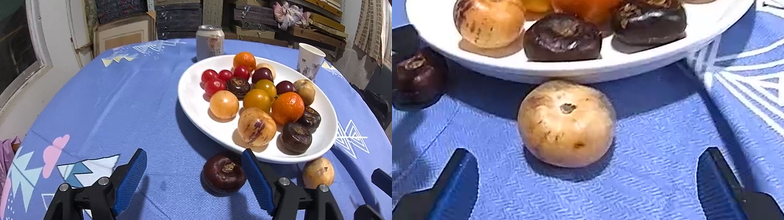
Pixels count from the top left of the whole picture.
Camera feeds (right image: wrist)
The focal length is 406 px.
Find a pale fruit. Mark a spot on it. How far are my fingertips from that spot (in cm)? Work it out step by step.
Where the fingertips would meet: at (592, 163), depth ≈ 12.9 cm
Pale fruit: at (567, 123), depth ≈ 17.5 cm
Ahead = object depth − fingertip depth = 17.5 − 12.9 = 4.6 cm
Right of the fingertips ≈ -1.1 cm
Down from the fingertips ≈ -0.5 cm
Distance = √(ahead² + right² + down²) = √(4.6² + (-1.1)² + (-0.5)²) = 4.8 cm
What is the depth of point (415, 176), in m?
0.19
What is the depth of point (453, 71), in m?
0.26
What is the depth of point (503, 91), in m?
0.24
